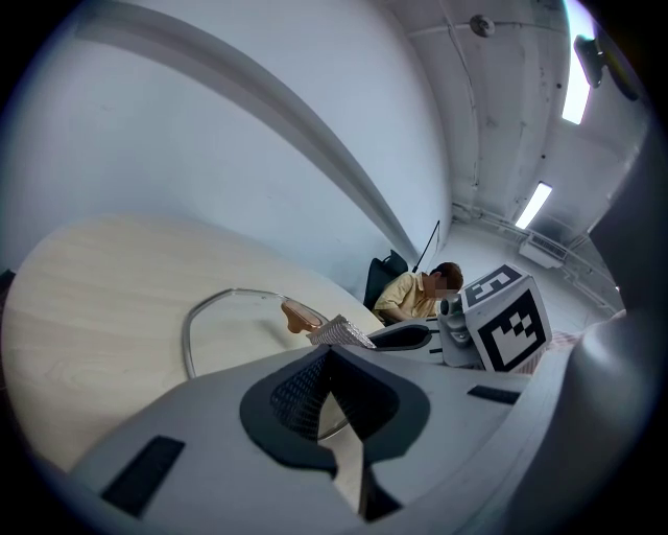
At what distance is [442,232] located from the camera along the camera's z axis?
2.744 metres

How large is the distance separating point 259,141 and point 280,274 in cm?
68.7

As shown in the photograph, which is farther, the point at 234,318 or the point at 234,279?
the point at 234,279

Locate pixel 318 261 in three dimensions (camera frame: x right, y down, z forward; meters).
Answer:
(-0.123, -0.021, 1.312)

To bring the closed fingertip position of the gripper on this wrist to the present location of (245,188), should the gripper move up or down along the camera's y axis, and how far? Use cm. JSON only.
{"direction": "up", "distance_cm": 44.9}

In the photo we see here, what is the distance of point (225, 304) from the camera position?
0.790ft

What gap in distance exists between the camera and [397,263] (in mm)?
1255

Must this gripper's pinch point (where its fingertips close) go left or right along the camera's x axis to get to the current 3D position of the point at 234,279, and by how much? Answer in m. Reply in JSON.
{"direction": "left", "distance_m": 0.243}

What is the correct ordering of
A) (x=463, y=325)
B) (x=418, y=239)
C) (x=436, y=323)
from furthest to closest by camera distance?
(x=418, y=239), (x=436, y=323), (x=463, y=325)

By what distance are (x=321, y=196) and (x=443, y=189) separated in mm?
2202

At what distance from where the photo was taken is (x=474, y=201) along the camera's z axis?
2.231 meters

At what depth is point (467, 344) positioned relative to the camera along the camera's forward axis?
9.6cm

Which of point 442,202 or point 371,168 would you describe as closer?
point 371,168

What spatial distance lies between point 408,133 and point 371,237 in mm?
1073

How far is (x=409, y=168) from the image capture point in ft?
4.248

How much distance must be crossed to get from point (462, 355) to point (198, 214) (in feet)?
3.198

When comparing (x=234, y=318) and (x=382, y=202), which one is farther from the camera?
(x=382, y=202)

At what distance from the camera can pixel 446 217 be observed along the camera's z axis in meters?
2.648

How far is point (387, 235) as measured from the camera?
5.944ft

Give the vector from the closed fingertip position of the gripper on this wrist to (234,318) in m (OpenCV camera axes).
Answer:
(-0.169, 0.034, 0.114)

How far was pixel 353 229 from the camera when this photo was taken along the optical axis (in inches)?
54.90

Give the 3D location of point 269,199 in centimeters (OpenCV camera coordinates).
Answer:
(-36.4, -37.3, 82.7)

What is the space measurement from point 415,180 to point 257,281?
1.771 metres

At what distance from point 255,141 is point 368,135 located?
2.320ft

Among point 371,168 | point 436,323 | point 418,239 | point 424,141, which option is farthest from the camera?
point 418,239

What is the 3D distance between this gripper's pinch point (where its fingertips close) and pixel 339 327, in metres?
0.064

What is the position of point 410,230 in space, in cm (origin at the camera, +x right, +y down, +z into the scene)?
(94.7, -41.6, 179.7)
